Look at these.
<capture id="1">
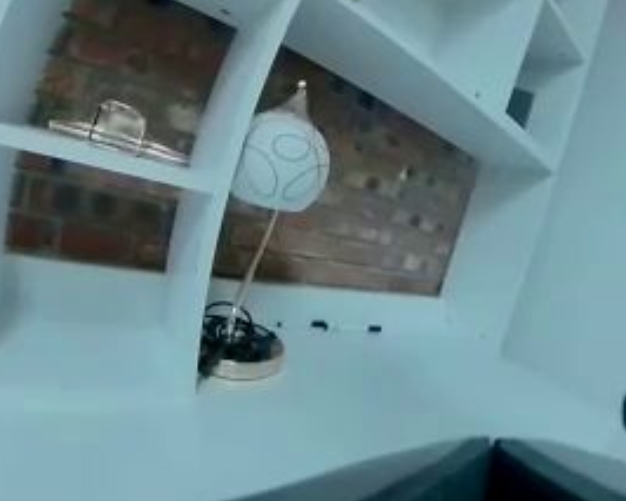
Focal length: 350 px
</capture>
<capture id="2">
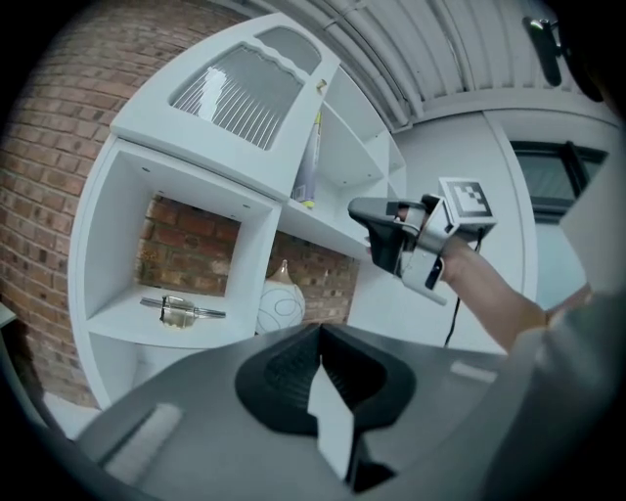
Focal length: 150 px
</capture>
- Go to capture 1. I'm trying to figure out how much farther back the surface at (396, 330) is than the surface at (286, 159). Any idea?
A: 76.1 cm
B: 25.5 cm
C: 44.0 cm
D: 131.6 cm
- C
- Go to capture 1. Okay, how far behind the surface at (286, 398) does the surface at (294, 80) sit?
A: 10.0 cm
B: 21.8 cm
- B
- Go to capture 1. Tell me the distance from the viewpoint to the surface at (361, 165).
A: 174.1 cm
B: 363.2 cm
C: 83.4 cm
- C
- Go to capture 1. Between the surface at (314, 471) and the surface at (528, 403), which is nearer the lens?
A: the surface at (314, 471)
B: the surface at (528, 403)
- A
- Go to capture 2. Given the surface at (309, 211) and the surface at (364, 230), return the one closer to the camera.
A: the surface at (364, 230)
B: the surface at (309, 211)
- B
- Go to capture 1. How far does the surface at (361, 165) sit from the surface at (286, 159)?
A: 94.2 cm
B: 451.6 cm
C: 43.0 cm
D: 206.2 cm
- C
